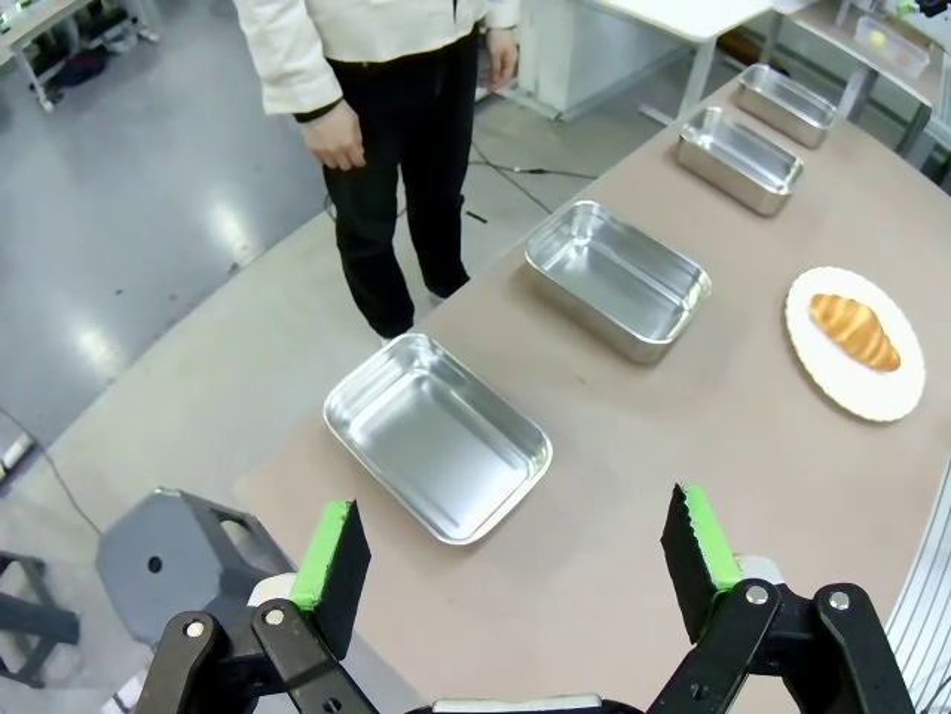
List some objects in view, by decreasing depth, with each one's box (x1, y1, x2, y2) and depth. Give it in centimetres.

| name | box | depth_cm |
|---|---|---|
| gray plastic stool | [97, 489, 294, 646] | 86.6 |
| metal tray | [737, 64, 837, 149] | 81.6 |
| metal tray | [678, 107, 804, 216] | 73.5 |
| metal tray | [526, 201, 712, 363] | 59.3 |
| croissant bread | [810, 295, 900, 372] | 53.2 |
| white plate | [786, 268, 926, 422] | 51.5 |
| metal tray | [324, 333, 553, 544] | 49.8 |

